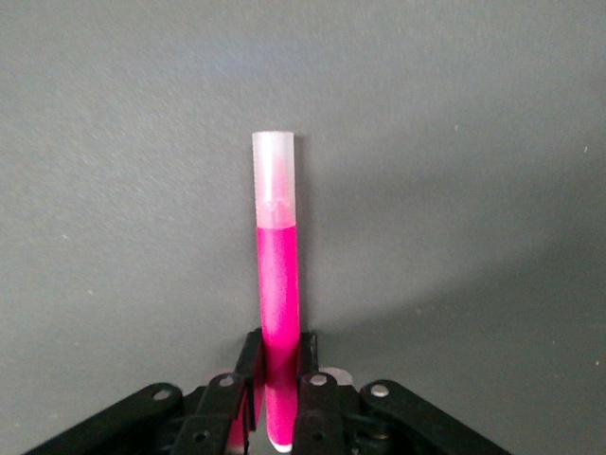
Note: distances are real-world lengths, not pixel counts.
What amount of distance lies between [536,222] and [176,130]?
0.503ft

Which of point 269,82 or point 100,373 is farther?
point 100,373

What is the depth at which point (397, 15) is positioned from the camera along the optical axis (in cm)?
13.9

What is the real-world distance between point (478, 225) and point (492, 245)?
0.01 m

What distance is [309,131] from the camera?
14.8cm

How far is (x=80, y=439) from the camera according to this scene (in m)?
0.09

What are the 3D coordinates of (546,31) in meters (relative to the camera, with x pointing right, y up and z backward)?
(0.092, 0.076, -0.139)

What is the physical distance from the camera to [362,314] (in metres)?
0.16

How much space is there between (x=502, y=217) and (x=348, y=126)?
0.07 m

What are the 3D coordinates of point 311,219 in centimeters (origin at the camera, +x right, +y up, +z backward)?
(0.2, 0.5, -15.4)

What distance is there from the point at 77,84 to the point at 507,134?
0.17 meters

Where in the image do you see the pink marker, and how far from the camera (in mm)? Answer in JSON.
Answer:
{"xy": [276, 285], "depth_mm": 140}

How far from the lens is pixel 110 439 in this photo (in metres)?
0.09

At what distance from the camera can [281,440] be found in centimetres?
14.7

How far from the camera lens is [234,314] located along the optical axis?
0.533 feet

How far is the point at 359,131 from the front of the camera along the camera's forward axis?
14.7 centimetres

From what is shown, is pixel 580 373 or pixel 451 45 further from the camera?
pixel 580 373
